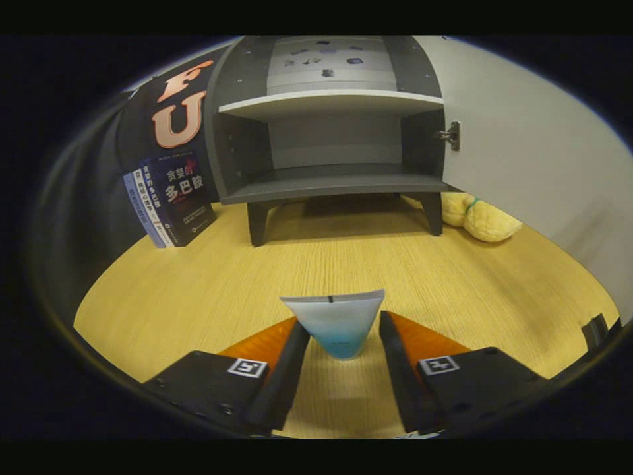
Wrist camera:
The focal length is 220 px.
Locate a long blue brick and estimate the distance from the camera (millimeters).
Can't see any long blue brick
how much further is the point at (440, 224) than the tabletop @ (194, 290) from the cam
Answer in millimeters.
60
Tell me which of the cabinet @ (332, 142) and the point at (357, 178) sits nearer to the lens.
point at (357, 178)
Which of the point at (359, 116) and the point at (484, 266) is the camera farther from?
point at (359, 116)
